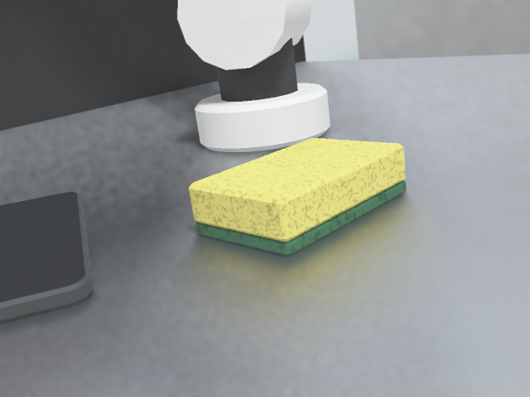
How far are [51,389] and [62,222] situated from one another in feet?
0.48

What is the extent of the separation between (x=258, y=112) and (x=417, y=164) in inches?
5.10

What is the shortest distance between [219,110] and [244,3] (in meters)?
0.08

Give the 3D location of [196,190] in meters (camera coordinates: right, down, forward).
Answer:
(-0.032, -0.004, 0.292)

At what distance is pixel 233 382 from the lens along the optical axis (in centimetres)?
18.0

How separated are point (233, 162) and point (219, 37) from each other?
0.09 m

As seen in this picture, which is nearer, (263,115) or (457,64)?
(263,115)

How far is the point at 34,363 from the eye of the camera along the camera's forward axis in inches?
8.08

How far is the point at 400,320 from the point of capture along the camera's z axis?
0.660 feet

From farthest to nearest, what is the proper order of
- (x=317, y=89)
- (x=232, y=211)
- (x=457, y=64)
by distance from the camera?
(x=457, y=64) → (x=317, y=89) → (x=232, y=211)

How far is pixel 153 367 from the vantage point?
0.19m

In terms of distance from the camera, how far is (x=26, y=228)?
322mm

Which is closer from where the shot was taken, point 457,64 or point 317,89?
point 317,89

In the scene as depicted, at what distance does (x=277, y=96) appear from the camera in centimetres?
46.9

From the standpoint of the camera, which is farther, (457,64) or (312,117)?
(457,64)

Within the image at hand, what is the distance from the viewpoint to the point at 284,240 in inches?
10.31

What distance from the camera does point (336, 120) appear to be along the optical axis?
0.53m

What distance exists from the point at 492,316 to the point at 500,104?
353 mm

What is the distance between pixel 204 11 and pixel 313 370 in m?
0.33

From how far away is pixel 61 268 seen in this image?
0.26 metres

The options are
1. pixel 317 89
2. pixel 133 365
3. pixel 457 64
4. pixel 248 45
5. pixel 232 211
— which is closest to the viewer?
pixel 133 365

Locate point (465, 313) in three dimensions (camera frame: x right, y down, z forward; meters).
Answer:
(0.065, 0.037, 0.200)

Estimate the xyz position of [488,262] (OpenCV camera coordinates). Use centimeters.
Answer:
(8.4, 2.4, 23.3)
